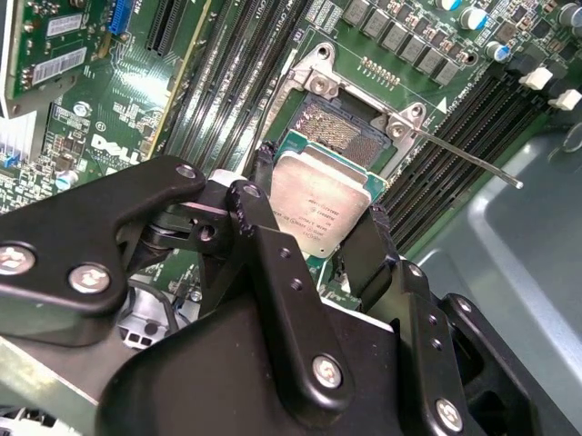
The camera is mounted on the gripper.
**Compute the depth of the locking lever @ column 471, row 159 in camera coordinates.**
Roughly 5.6 inches

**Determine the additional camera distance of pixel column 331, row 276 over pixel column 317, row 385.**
Roughly 6.7 inches

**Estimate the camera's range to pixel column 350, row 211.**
Roughly 5.8 inches

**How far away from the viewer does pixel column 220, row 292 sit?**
Roughly 3.8 inches

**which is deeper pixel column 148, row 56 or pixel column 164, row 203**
Pixel column 148, row 56

